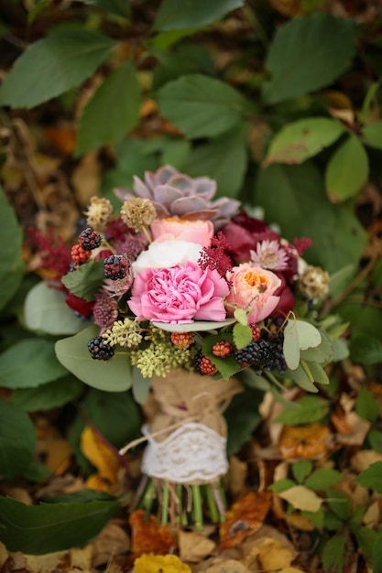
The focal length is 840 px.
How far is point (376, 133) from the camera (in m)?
0.81
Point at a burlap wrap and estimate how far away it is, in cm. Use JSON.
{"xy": [191, 402], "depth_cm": 75.0}
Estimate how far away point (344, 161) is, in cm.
82.0
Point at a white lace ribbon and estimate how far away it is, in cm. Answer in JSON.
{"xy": [186, 455], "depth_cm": 75.0}
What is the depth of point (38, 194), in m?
0.96
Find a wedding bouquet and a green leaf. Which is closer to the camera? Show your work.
Wedding bouquet: pixel (194, 314), depth ≈ 66.1 cm
Green leaf: pixel (310, 214), depth ≈ 85.6 cm
Comparison: 66.1 < 85.6
Closer to the camera: wedding bouquet
